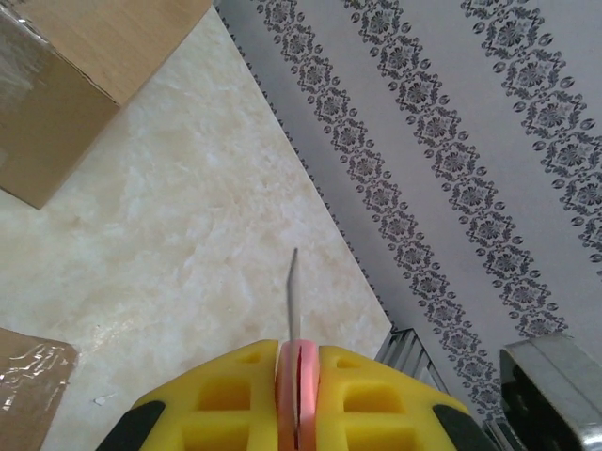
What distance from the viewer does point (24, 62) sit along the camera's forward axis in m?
0.202

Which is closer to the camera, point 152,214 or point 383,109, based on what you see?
point 152,214

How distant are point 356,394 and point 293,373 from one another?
0.013 metres

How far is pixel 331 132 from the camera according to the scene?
64.9 centimetres

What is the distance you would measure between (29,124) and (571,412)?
0.310m

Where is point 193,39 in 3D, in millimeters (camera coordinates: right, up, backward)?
(-150, 279, -543)

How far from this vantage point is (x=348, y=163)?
0.653m

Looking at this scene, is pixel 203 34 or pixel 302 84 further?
pixel 302 84

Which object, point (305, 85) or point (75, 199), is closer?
point (75, 199)

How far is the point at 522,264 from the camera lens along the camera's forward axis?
0.563 meters

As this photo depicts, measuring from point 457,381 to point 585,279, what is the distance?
29.5cm

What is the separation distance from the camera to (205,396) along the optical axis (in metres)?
0.071

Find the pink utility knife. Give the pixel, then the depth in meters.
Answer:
(299, 376), 0.068 meters

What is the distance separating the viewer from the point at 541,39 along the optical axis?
0.461m

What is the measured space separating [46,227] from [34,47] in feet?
0.553

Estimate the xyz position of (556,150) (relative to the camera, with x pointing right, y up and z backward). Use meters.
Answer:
(0.352, 0.105, -0.492)

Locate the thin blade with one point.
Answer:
(292, 291)

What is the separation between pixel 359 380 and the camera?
7.1cm

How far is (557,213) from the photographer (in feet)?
1.695
